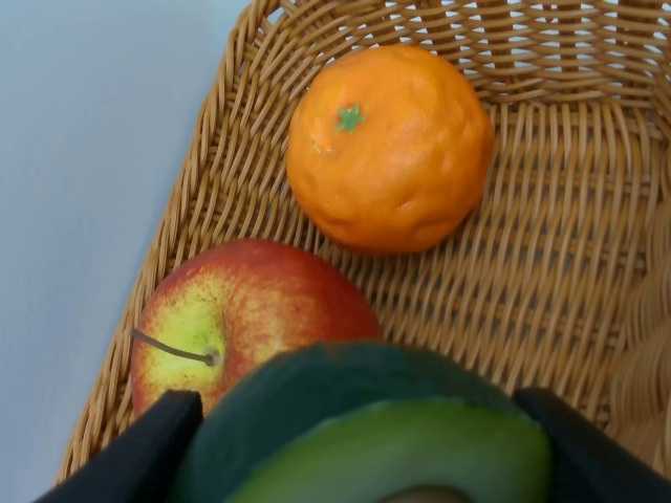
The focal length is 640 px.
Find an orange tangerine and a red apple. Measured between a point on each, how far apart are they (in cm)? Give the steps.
Orange tangerine: at (389, 147), depth ≈ 18.1 cm
Red apple: at (241, 315), depth ≈ 17.0 cm
Difference in the image plane ≈ 6.2 cm
Depth difference = 18.1 - 17.0 = 1.1 cm
Straight-line distance = √(difference in the image plane² + depth difference²) = √(6.2² + 1.1²) = 6.3 cm
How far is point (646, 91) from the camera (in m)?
0.197
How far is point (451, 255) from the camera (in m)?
0.218
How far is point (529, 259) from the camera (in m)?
0.204
